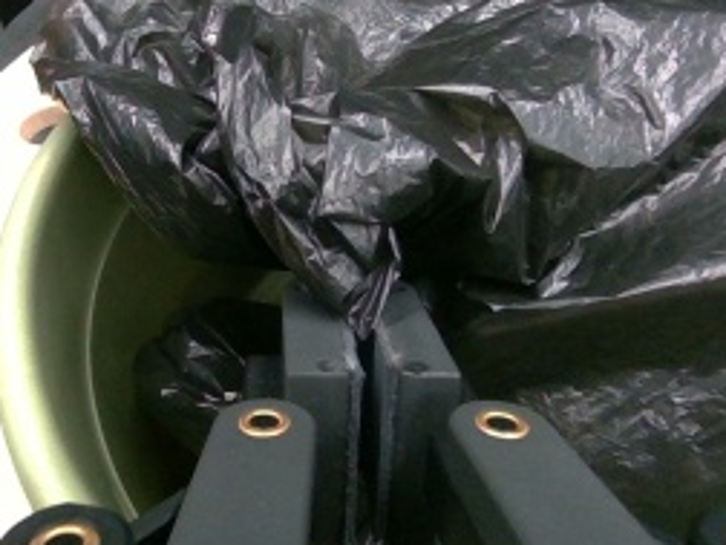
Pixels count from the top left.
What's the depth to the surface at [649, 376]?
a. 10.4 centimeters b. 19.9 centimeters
a
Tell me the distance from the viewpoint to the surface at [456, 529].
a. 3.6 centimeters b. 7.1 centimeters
b
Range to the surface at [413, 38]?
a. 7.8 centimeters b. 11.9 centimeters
b
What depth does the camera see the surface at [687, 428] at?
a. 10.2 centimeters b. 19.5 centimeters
a
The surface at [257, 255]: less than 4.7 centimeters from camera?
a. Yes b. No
b
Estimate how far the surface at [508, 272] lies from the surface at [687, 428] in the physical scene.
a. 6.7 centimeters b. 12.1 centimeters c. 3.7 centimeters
c
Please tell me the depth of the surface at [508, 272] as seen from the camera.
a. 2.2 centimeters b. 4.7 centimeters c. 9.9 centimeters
c
